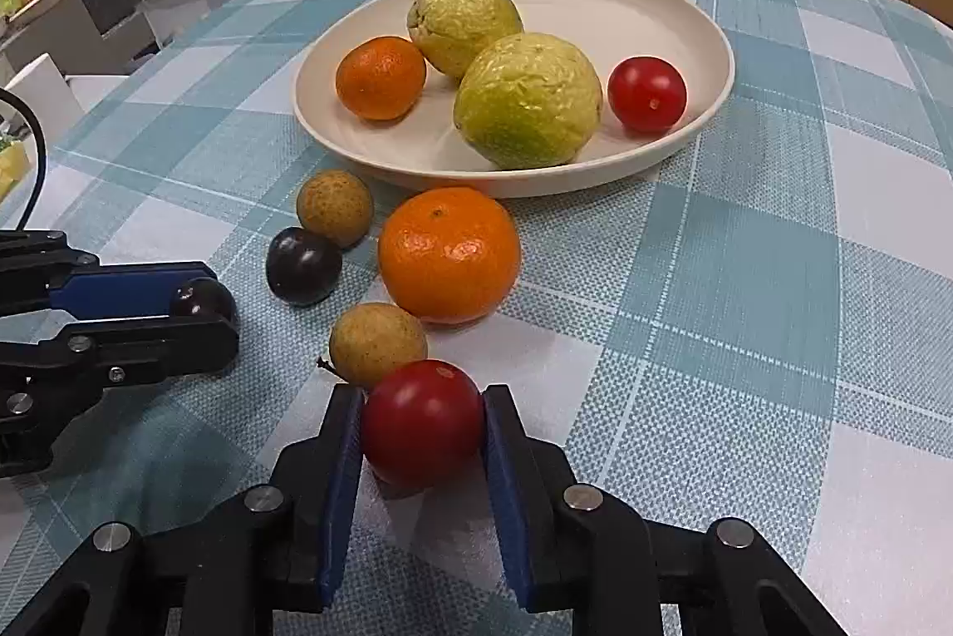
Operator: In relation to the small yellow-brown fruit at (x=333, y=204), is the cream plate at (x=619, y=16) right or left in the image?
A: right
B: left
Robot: A
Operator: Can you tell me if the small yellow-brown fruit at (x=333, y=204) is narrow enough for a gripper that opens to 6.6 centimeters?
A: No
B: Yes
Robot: B
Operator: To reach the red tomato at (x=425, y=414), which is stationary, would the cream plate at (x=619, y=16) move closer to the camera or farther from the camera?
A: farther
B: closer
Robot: B
